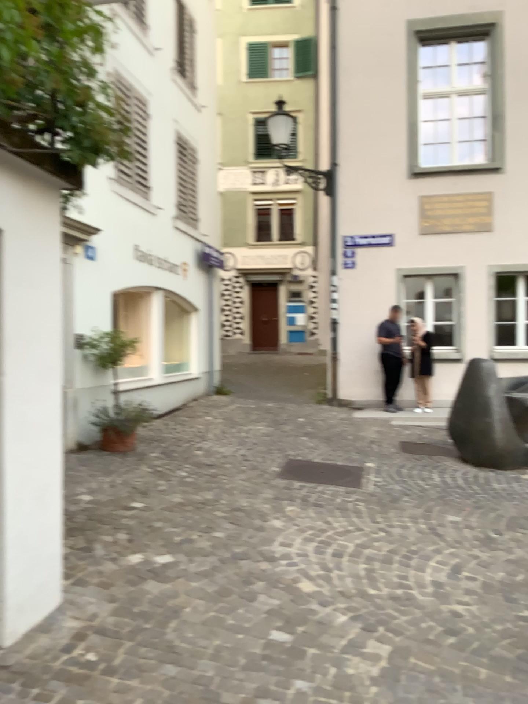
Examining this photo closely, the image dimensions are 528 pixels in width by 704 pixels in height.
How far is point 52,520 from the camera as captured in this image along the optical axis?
2.83 meters

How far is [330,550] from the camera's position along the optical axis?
3914 millimetres

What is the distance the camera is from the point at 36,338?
2.70 metres

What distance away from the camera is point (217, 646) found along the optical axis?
2654 mm

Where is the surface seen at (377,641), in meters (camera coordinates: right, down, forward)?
(0.54, 1.41, 2.83)

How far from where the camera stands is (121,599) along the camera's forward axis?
3.00 metres

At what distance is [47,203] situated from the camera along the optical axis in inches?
109

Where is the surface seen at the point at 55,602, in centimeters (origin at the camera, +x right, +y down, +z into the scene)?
(-103, 124, 285)

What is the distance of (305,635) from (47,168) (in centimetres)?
254

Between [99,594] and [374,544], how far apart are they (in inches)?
76.5

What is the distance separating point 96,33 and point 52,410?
1763 mm

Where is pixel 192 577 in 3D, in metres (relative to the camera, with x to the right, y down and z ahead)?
(-0.41, 1.29, 3.31)

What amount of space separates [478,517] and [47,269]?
155 inches

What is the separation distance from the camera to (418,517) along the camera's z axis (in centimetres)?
475

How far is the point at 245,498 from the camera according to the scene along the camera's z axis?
4.84 m

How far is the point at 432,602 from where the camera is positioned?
332cm

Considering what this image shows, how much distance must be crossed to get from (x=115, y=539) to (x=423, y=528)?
2319mm
